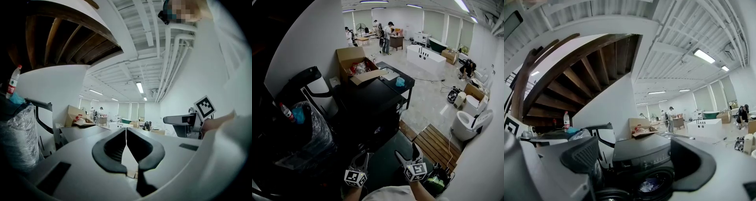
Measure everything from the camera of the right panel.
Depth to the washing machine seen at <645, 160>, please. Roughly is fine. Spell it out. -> forty-five centimetres
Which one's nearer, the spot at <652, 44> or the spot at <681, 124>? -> the spot at <652, 44>
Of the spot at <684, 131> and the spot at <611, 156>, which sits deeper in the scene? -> the spot at <684, 131>
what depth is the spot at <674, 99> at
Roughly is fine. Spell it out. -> five hundred twenty-seven centimetres
